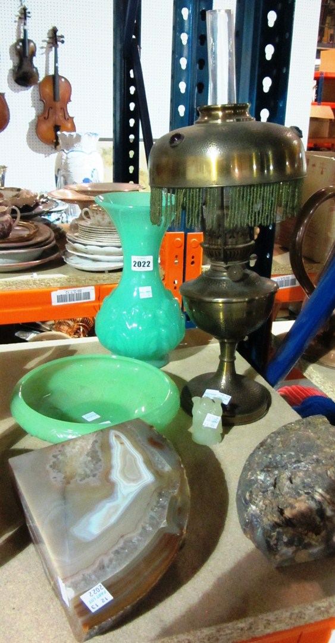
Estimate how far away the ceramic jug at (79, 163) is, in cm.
180.2
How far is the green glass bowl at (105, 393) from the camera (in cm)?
61.6
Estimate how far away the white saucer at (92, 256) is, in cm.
137.4
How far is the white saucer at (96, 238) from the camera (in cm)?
137.5
